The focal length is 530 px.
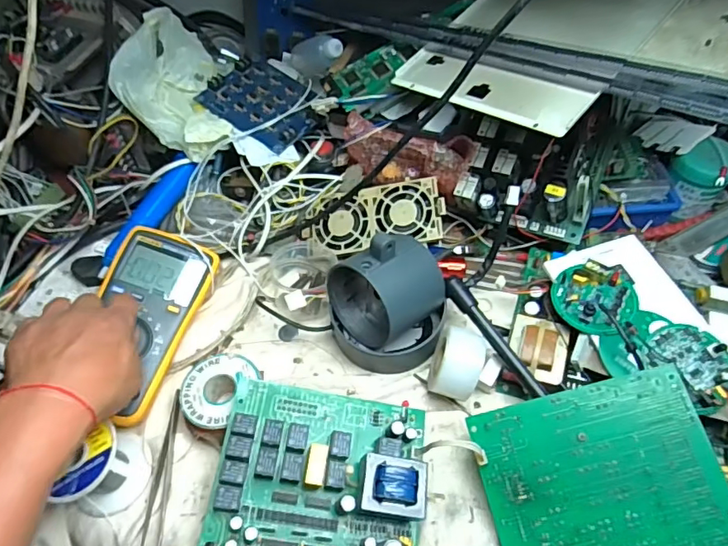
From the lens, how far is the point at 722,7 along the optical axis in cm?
44.6

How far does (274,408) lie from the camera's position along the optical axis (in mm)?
432

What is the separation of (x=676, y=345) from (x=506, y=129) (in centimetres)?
24.5

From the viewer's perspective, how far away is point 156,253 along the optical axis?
0.509 m

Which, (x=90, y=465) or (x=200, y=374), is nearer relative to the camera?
(x=90, y=465)

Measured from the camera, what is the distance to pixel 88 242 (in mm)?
579

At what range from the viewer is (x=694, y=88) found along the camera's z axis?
0.390 m

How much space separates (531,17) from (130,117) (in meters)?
0.445

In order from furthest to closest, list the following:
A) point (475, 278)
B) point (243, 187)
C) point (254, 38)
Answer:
point (254, 38)
point (243, 187)
point (475, 278)

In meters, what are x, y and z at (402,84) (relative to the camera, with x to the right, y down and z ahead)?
(0.036, -0.177, 0.497)

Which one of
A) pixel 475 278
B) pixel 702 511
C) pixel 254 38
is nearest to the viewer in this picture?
pixel 702 511

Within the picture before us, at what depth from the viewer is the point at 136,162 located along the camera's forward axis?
646 mm

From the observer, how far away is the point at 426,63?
0.504 metres

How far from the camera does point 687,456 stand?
14.76 inches

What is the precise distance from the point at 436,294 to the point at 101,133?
41.4 centimetres

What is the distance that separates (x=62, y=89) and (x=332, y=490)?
502mm

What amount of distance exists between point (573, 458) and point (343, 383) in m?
0.199

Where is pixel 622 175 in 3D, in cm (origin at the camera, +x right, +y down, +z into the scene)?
(25.6, -9.7, 52.5)

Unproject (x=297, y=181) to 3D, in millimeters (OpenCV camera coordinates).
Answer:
(-70, -96, 560)

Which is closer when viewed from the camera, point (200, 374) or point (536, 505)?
point (536, 505)

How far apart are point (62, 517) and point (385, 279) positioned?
0.319 metres

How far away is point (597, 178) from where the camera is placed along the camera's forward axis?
1.687ft
